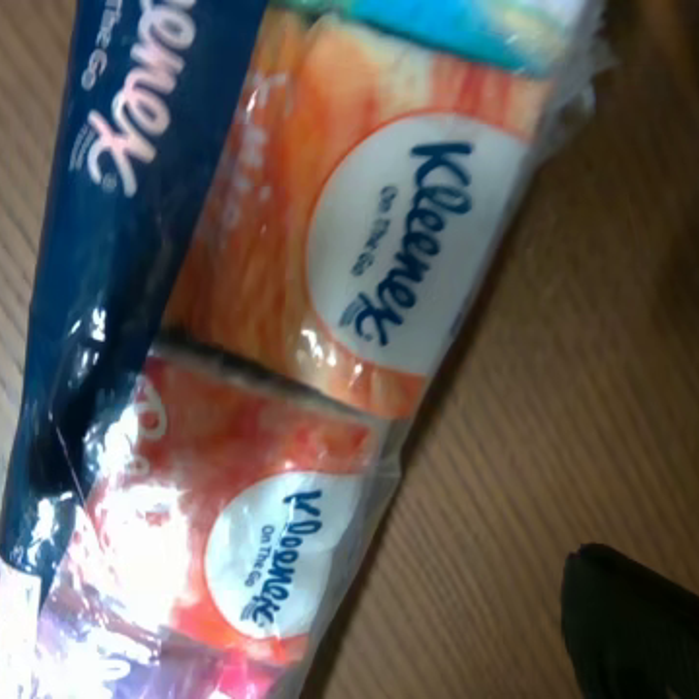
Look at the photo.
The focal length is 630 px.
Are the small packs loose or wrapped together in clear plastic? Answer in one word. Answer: Wrapped
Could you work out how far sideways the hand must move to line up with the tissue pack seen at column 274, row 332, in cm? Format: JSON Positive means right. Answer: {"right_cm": 0.3}
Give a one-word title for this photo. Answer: Tissues
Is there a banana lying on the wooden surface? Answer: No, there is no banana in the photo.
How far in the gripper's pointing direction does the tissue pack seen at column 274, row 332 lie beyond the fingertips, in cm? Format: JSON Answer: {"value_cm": 2.2}
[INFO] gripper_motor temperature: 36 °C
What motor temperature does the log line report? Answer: The log line reports a motor temperature of 36 °C.
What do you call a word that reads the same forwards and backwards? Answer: A palindrome
